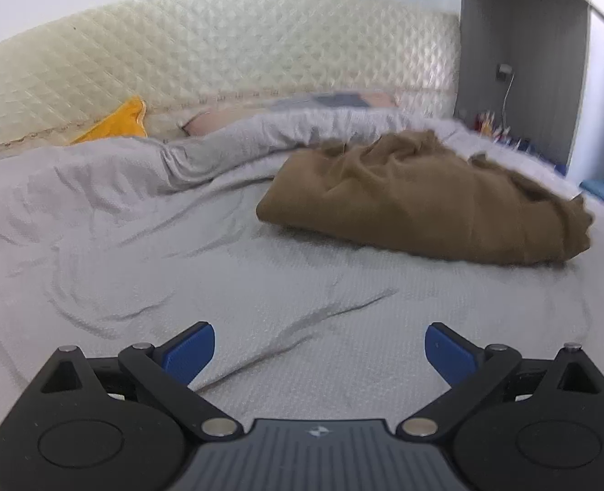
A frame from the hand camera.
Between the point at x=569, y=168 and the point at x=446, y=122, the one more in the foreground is the point at x=446, y=122.
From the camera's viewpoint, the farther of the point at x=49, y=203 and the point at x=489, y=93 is the point at x=489, y=93.
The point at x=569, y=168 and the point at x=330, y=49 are 1197 mm apart.
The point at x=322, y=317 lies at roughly 398 mm from the camera.
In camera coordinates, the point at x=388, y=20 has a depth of 1039 mm.
